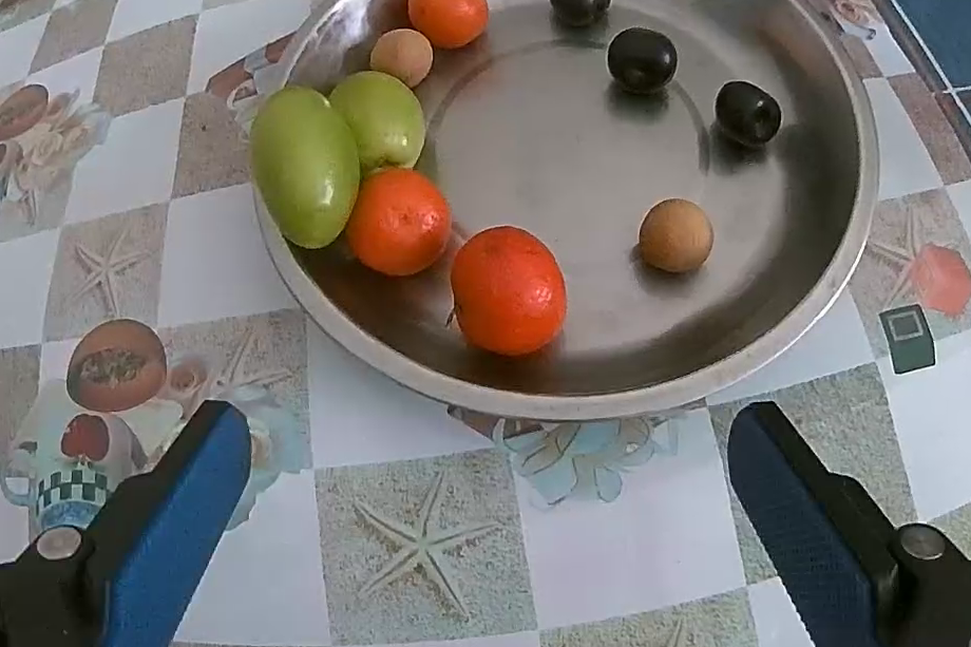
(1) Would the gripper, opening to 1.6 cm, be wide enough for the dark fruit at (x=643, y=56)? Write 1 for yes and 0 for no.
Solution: 0
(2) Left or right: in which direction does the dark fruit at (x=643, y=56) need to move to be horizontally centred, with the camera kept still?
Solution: left
